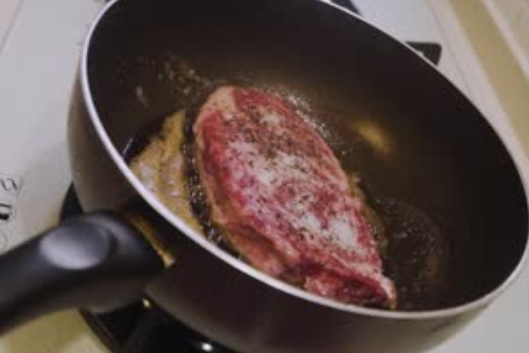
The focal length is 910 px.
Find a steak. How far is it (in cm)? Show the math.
Location: (285, 198)
Endpoints: (209, 97), (374, 305)
Size in the image = √((374 - 209)² + (305 - 97)²) = 265 px
Real size ≈ 14.2 cm
Distance = focal length · real size / size in the image = 910 · 14.2 / 265 = 48.8 cm
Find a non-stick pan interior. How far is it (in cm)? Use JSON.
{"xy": [344, 98], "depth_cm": 59.5}
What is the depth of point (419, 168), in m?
0.559
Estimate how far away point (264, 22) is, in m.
0.575
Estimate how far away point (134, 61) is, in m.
0.529
